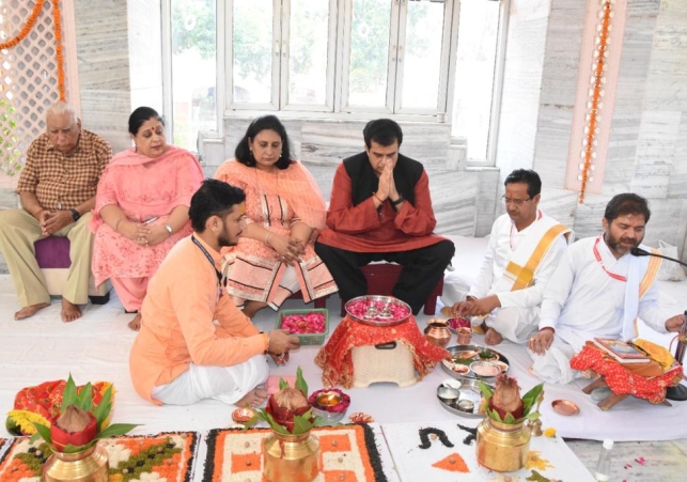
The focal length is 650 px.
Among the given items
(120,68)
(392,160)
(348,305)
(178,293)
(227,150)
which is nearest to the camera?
(178,293)

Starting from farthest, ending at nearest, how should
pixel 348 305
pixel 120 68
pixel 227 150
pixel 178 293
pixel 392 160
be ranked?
pixel 227 150
pixel 120 68
pixel 392 160
pixel 348 305
pixel 178 293

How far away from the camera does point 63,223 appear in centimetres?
438

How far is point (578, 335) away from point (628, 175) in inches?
111

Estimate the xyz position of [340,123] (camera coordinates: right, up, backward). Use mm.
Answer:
(-30, 1108, -6094)

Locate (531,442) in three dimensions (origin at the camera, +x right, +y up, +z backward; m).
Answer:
(0.69, -0.74, -2.36)

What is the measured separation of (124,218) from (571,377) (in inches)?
114

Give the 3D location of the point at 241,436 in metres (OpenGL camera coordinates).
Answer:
(-0.36, -0.70, -2.32)

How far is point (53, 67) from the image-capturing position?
5.02 m

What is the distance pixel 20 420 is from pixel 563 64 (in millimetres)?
4992

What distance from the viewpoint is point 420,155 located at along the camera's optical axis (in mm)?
6328

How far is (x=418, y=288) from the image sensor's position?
428cm

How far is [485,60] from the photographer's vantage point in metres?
6.66

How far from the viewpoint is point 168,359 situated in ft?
9.70

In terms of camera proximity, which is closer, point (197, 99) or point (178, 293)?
point (178, 293)

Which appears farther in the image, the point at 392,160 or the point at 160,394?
the point at 392,160

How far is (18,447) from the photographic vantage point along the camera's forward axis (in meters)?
2.24

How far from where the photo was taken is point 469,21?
6527 mm

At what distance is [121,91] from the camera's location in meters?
5.04

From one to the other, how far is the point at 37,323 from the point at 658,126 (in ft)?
16.8

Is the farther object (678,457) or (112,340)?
(112,340)

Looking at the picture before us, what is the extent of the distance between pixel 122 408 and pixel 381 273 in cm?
193

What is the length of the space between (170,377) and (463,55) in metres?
4.89
